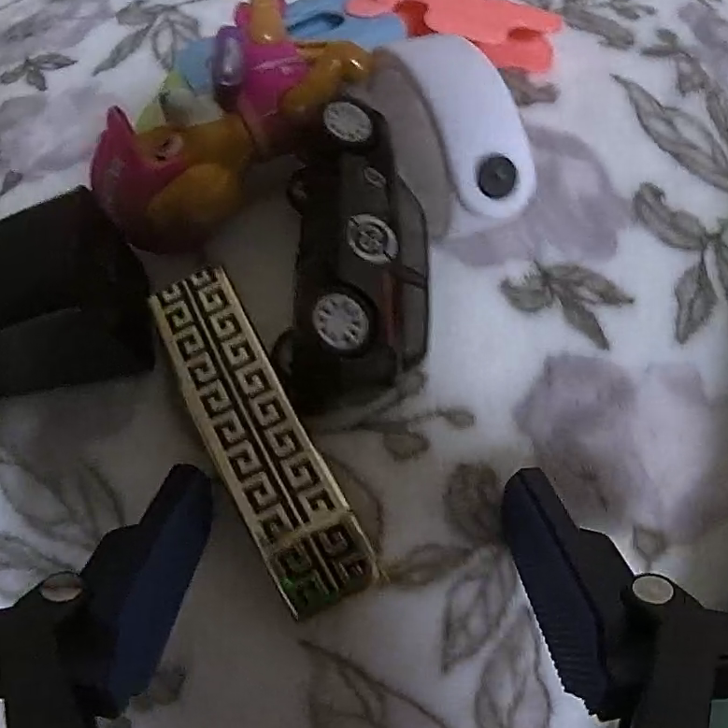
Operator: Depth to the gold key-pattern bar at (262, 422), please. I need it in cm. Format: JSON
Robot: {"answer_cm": 11.3}
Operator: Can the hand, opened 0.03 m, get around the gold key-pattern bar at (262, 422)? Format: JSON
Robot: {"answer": true}
